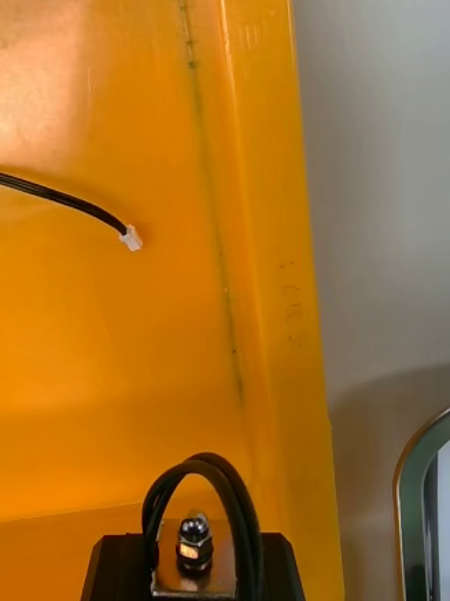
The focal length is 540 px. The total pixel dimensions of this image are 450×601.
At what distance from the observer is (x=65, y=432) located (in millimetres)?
222

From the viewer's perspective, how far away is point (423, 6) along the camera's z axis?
177 millimetres

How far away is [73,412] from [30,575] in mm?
67

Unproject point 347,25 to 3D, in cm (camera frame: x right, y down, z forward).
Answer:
(4.0, -9.0, 17.7)

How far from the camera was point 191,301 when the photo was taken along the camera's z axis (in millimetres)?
205

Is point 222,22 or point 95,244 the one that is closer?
point 222,22

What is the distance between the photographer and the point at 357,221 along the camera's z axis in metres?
0.201

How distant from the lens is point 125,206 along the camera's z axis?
0.622 feet

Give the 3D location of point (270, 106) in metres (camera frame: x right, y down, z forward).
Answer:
(0.010, -0.043, 0.120)

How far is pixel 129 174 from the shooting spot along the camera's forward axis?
186 mm

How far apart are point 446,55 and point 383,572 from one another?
230 millimetres

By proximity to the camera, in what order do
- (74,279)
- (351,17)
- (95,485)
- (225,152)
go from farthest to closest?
(95,485)
(74,279)
(351,17)
(225,152)

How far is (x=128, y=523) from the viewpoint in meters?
0.230

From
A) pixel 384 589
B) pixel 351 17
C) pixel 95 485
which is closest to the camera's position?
pixel 351 17

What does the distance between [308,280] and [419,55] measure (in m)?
0.101

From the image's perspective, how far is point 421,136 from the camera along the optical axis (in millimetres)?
192

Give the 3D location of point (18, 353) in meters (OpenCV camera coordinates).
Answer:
(-0.081, 0.021, 0.207)

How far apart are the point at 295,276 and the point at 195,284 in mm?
74

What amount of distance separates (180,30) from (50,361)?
129 mm

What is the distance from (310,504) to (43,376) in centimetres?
11.4

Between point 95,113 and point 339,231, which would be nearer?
point 95,113

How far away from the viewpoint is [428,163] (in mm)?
196

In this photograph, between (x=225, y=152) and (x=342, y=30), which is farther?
(x=342, y=30)
